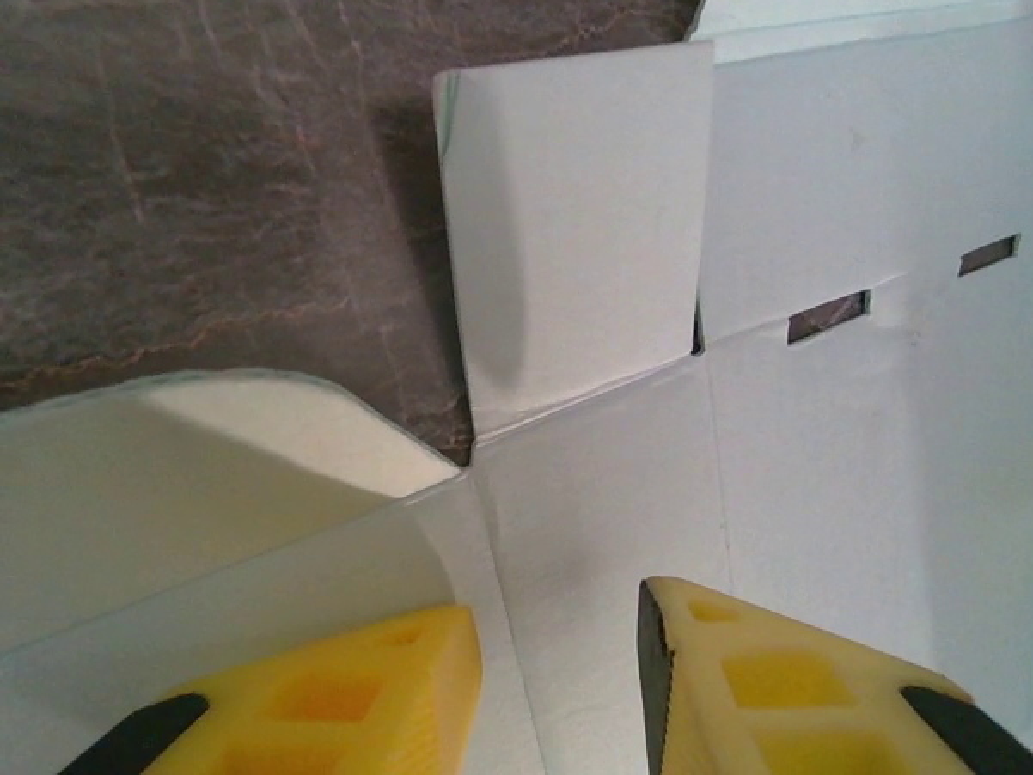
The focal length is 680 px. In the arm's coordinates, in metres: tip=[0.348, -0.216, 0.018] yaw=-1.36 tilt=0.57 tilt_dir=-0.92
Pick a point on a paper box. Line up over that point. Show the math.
Paper box: at (822, 195)
Going straight down, the gripper lands at: (535, 599)
Gap right in the image ≈ 0.053 m
Gap up in the image ≈ 0.056 m
Image right, in the arm's axes = (cos(yaw), sin(yaw)) = (cos(-1.36), sin(-1.36)) = (0.209, -0.978)
Image up, in the arm's axes = (-sin(yaw), cos(yaw)) = (0.978, 0.209)
Move = gap right × image right + gap up × image up = 0.053 × (0.209, -0.978) + 0.056 × (0.978, 0.209) = (0.066, -0.040) m
New position = tip + move = (0.348, -0.216) + (0.066, -0.040) = (0.414, -0.256) m
Length of the move = √(0.066² + (-0.040)²) = 0.077 m
Lined up before the move (within 0.02 m)? 0.077 ≥ 0.02, so no
